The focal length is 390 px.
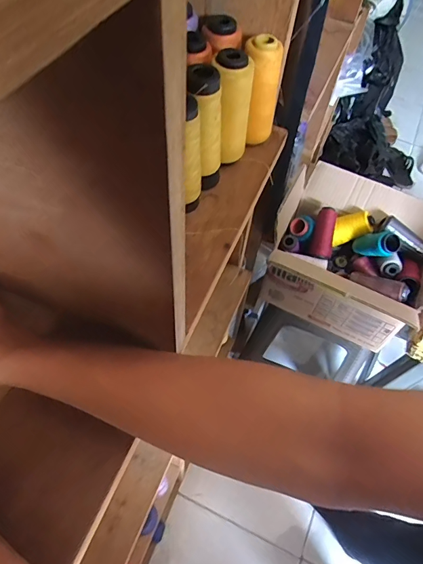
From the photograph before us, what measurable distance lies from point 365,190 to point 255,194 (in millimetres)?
529

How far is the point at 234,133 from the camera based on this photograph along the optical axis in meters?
0.412

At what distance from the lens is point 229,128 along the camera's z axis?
40.0cm

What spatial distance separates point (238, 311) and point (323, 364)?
0.496 m

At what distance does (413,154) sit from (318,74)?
1.505 meters

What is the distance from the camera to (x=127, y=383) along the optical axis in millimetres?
247

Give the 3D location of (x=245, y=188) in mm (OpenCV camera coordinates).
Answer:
(37, -103, 430)

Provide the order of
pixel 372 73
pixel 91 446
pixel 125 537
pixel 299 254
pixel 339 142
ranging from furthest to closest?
pixel 339 142 > pixel 372 73 > pixel 299 254 > pixel 125 537 > pixel 91 446

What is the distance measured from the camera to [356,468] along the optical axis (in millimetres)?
206

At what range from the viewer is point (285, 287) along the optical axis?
86.6 cm

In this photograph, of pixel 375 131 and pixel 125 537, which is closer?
pixel 125 537

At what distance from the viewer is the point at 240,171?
441 millimetres

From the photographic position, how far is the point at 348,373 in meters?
1.264

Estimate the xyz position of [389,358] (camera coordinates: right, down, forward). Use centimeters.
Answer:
(61.6, 26.6, 135.6)

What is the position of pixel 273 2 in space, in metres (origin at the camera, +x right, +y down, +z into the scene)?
(0.061, -0.277, 0.388)

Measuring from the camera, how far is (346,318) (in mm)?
853

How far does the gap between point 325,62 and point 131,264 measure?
628 mm

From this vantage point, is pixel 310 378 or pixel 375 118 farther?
pixel 375 118

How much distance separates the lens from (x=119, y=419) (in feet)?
0.829

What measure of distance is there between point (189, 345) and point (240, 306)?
17.08 inches

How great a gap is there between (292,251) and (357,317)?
19.7cm

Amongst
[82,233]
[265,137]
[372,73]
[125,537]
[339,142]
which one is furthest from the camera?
[339,142]

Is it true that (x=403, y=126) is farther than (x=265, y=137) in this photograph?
Yes
